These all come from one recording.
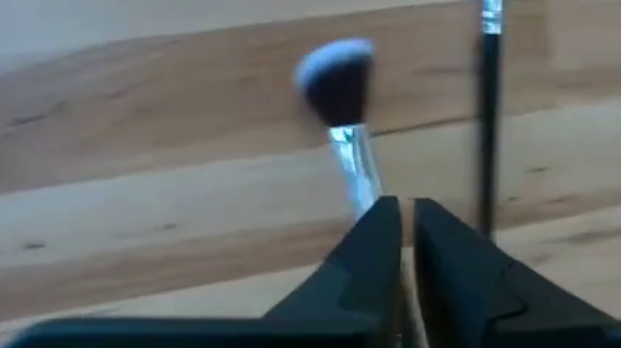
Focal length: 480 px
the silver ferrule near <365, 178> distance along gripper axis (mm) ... 61
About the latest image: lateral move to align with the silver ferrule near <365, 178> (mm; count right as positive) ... -12
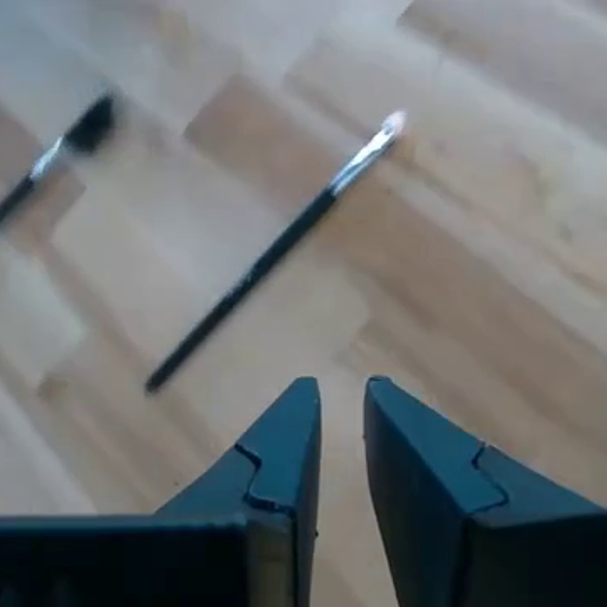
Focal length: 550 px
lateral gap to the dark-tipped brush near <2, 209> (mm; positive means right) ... -148
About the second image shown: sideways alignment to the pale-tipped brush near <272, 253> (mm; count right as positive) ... -20
